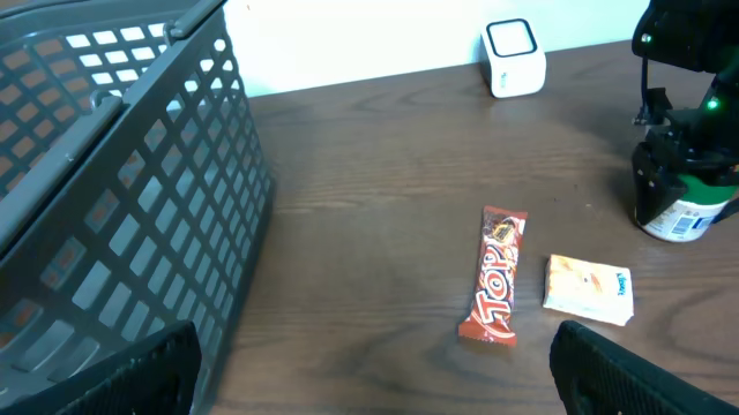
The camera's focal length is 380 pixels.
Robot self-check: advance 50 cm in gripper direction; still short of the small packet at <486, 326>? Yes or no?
No

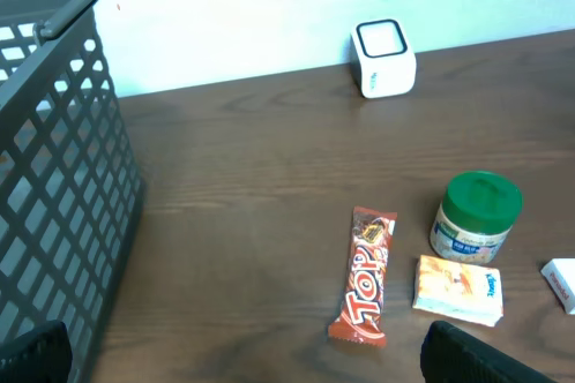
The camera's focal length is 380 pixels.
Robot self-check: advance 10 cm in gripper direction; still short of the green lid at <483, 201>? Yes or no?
Yes

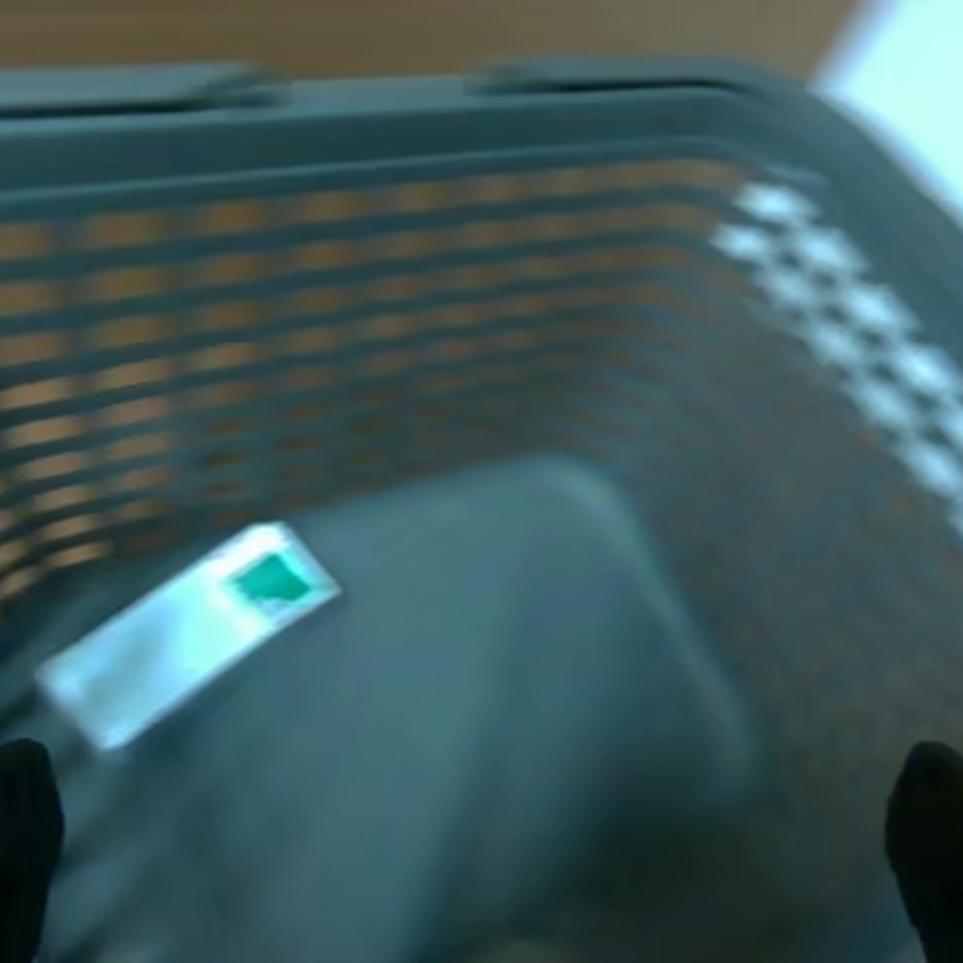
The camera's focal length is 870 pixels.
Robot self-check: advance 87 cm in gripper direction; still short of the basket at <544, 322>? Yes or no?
No

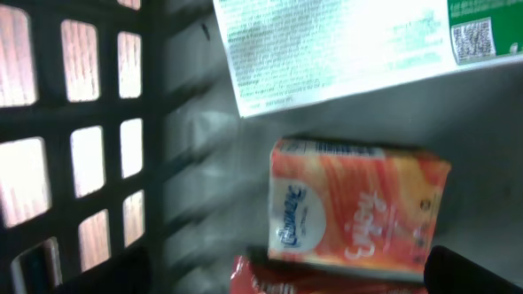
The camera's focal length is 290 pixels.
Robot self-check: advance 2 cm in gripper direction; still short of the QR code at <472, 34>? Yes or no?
Yes

